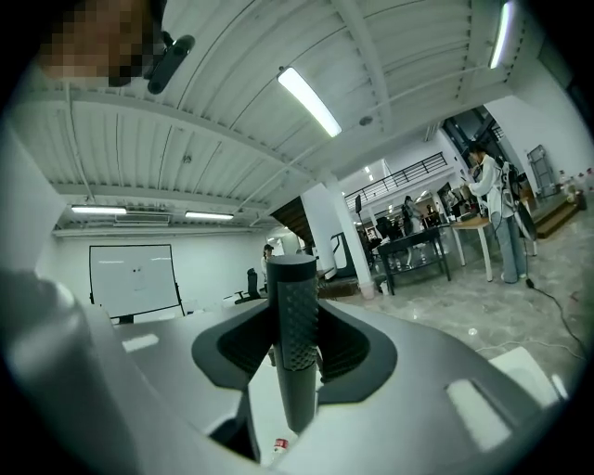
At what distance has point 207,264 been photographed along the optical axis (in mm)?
3754

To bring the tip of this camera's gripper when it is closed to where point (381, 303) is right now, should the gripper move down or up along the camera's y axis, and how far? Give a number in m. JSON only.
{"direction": "down", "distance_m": 1.051}

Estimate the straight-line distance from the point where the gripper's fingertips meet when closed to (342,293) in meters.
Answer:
3.145

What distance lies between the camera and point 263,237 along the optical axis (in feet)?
18.206

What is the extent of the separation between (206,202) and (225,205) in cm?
46.9

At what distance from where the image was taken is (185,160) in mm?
1680

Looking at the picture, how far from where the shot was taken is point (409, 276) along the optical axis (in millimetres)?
2173

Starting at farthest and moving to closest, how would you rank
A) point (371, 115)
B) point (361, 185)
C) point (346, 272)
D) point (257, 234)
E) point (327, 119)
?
point (361, 185), point (257, 234), point (346, 272), point (371, 115), point (327, 119)

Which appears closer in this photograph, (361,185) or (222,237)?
(222,237)

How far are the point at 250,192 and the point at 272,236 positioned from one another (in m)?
2.824

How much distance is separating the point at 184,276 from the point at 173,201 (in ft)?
6.975

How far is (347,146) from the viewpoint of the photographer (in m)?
2.500

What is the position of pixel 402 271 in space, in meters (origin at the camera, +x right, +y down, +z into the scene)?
(1.720, 0.627, 1.957)

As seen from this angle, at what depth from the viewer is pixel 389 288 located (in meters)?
2.063

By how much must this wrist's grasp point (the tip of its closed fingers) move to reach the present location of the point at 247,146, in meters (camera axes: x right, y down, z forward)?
(-0.705, -1.290, 1.641)

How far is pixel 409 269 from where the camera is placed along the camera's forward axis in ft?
6.135

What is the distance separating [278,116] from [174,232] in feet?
12.120

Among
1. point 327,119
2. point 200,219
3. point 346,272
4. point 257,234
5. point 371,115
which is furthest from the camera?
point 257,234

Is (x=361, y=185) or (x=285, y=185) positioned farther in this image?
(x=361, y=185)

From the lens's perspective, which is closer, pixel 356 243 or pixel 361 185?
pixel 356 243

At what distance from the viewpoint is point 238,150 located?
6.475ft

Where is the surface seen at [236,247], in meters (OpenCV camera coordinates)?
(-2.122, 0.485, 4.623)

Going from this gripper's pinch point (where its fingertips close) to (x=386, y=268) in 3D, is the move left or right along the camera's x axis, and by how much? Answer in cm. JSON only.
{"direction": "right", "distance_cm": 150.0}

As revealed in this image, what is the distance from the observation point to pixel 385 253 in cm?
206.3

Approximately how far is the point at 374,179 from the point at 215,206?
756.8cm

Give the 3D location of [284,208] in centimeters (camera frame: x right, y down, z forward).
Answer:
(-41.9, -80.0, 443.7)

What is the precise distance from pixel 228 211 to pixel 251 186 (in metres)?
1.199
